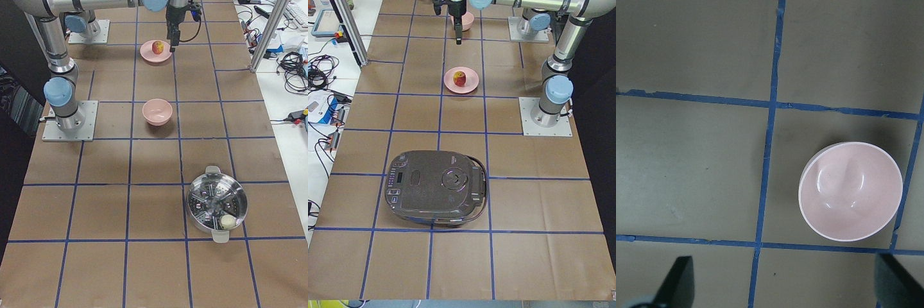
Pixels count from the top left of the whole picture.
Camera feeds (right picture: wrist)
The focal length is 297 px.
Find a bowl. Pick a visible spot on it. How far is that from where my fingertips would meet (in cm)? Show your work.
Where the fingertips would meet: pixel (782, 263), depth ≈ 16.0 cm
Bowl: pixel (850, 190), depth ≈ 48.5 cm
Ahead = object depth − fingertip depth = 48.5 − 16.0 = 32.5 cm
Right of the fingertips ≈ 13.3 cm
Down from the fingertips ≈ 0.3 cm
Total distance = √(ahead² + right² + down²) = √(32.5² + 13.3² + 0.3²) = 35.1 cm
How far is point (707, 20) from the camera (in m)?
0.416
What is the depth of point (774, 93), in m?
0.445
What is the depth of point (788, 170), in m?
0.477
